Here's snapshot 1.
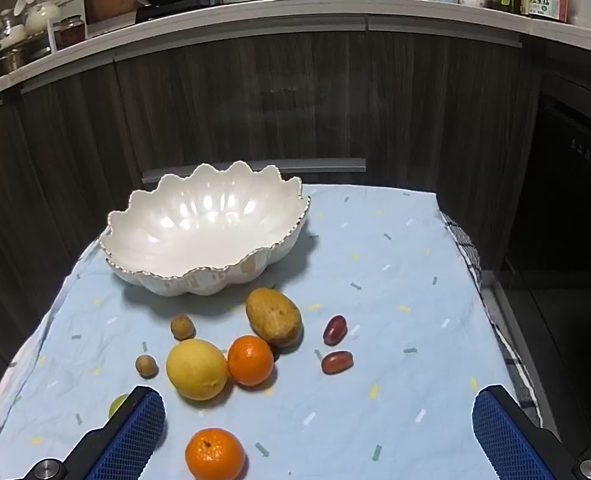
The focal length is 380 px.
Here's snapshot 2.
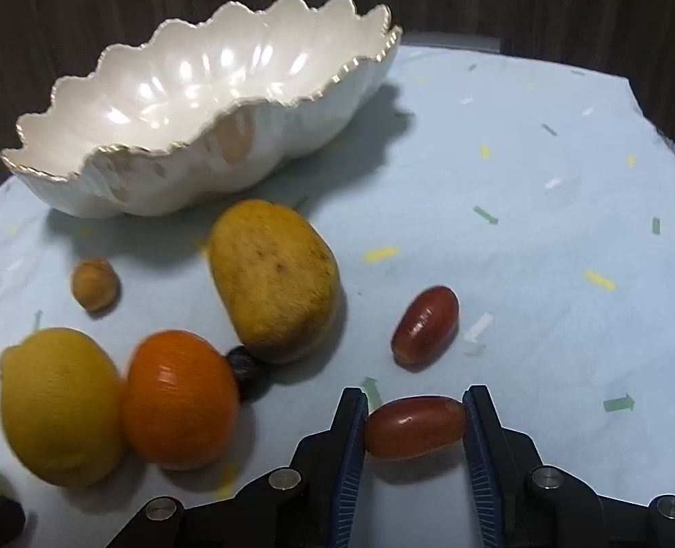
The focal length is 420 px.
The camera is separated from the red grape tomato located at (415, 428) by 106 mm.
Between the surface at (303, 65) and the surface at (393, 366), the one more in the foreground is the surface at (393, 366).
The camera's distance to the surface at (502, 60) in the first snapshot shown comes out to 682 mm.
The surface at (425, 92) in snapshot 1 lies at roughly 757 mm from the camera.
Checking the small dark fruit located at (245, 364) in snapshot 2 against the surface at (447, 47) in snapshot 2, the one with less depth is the small dark fruit located at (245, 364) in snapshot 2.
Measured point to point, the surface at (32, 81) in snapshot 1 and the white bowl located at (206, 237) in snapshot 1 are 777 mm apart.
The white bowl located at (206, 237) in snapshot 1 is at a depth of 541 mm.
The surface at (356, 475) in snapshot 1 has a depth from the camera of 245 mm.
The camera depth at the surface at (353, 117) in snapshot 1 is 813 mm.
